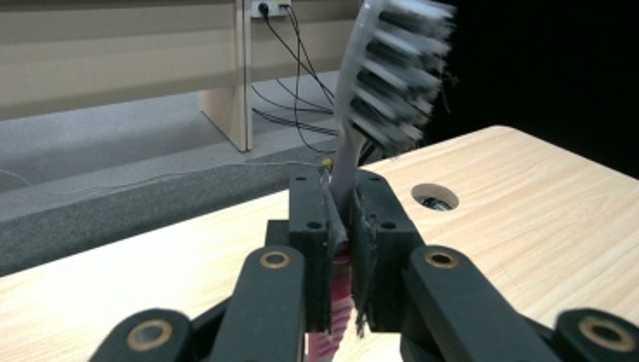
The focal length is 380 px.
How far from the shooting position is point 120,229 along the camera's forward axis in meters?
1.238

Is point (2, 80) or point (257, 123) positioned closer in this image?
point (2, 80)

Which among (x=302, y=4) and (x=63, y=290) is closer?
(x=63, y=290)

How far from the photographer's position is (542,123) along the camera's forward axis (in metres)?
1.107

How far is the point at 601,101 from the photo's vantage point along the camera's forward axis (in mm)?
974

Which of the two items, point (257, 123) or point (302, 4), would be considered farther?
point (257, 123)

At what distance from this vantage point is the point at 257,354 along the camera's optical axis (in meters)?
0.050

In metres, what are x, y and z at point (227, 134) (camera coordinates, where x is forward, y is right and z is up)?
(1.756, -0.436, 0.222)

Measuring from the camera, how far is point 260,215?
35.3cm

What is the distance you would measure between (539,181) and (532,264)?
15.3 centimetres

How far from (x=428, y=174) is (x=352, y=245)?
1.201 feet

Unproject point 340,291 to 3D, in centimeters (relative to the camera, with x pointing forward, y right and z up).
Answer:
(9.8, 0.5, -2.9)

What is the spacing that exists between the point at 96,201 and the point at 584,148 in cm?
157.4

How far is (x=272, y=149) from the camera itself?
68.03 inches

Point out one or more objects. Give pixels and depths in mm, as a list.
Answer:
- toothbrush (371, 96): 85 mm

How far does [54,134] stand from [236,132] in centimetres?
89.4

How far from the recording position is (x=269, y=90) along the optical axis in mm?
2071

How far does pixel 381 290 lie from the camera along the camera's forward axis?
8.1cm
